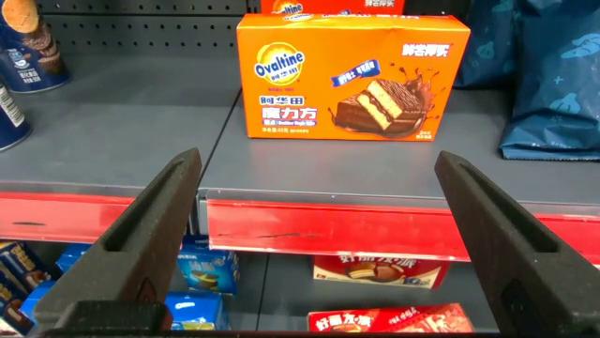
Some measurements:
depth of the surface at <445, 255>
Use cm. The camera is 24.3 cm from the surface at <445, 255>.
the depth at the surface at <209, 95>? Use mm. 368 mm, roughly.
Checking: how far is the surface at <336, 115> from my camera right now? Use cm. It's about 28.4 cm away.
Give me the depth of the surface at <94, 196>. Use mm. 246 mm or so.
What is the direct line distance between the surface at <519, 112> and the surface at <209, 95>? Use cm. 33.1 cm or so.
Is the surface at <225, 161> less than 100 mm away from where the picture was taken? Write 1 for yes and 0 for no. 0
